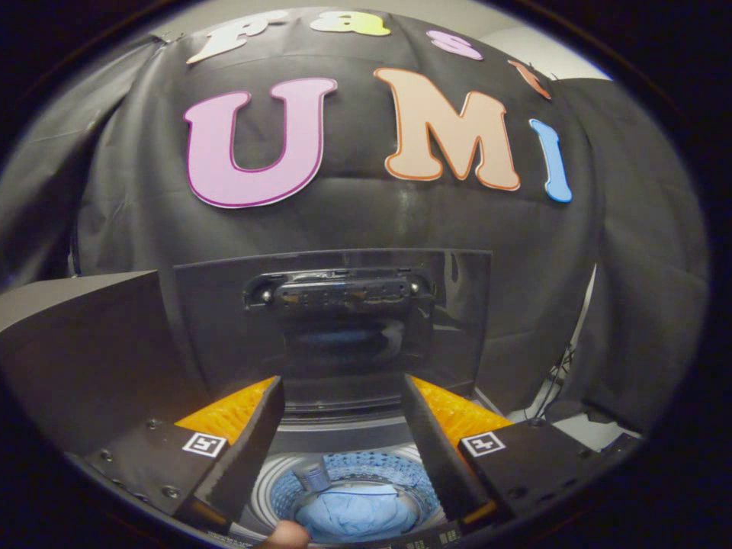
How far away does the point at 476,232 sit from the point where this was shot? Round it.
18in.
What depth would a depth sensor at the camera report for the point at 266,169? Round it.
The point at 266,169 sits about 14in away.
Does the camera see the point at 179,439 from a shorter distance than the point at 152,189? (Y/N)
Y
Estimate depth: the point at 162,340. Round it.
Close to 8in.
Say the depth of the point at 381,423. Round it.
About 10in.
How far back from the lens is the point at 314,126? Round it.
Looks like 14in.
